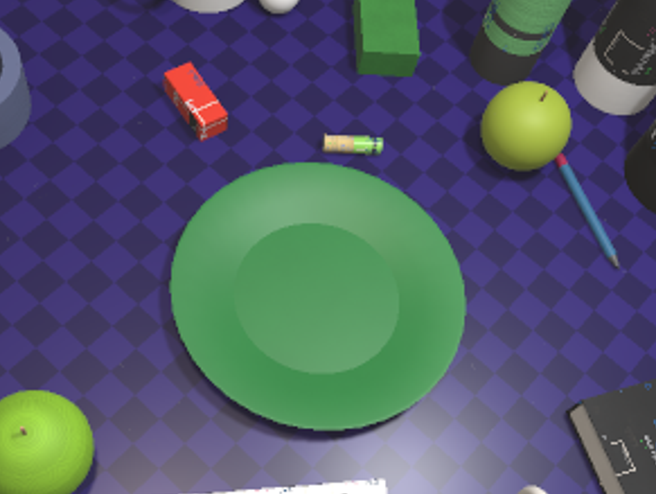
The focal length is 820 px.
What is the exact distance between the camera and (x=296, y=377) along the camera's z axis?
0.61 metres

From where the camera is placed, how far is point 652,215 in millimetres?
746

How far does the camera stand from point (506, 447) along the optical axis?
0.62 m

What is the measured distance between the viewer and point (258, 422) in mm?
593
